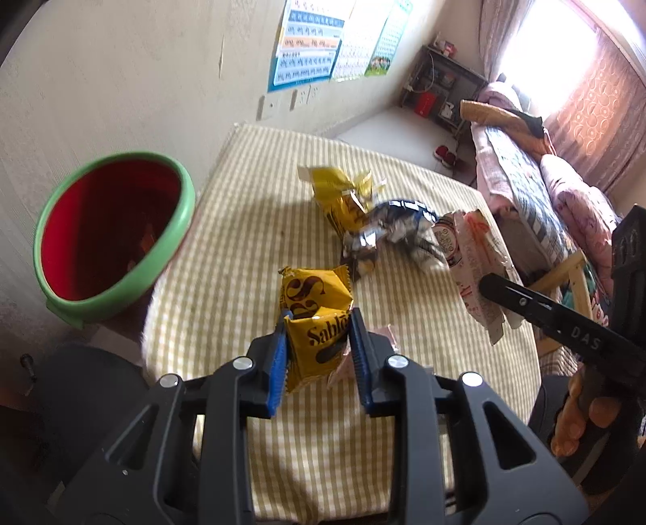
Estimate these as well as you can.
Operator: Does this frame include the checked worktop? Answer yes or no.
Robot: Yes.
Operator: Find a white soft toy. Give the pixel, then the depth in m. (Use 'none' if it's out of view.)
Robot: none
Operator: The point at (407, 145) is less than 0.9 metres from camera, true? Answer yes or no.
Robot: No.
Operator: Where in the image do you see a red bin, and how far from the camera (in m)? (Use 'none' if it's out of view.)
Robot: (109, 238), 0.317 metres
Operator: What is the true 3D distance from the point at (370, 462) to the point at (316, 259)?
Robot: About 0.221 metres.
